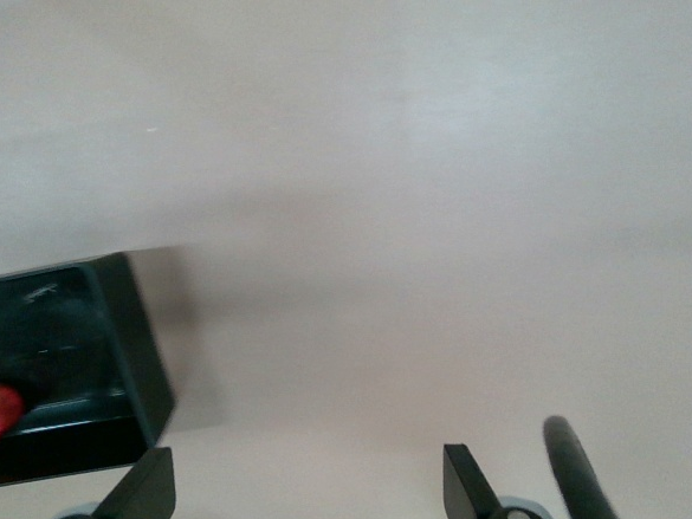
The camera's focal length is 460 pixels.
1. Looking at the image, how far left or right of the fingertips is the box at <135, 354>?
0.215 m to the left
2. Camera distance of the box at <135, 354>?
about 0.513 m
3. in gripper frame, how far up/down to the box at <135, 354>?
0.058 m down
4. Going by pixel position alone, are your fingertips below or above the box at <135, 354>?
below
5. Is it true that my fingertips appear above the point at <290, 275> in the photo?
no
